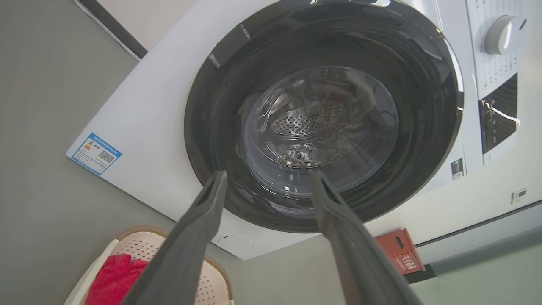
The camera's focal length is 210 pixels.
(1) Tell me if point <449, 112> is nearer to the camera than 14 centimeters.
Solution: Nope
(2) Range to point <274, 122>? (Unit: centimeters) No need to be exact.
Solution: 40
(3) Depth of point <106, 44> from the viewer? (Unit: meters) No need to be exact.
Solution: 0.72
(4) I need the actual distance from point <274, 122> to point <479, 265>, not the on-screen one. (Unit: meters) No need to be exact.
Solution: 2.17
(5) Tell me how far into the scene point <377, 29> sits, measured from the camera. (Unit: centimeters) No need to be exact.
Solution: 26
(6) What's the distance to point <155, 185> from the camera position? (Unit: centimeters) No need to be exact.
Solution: 48
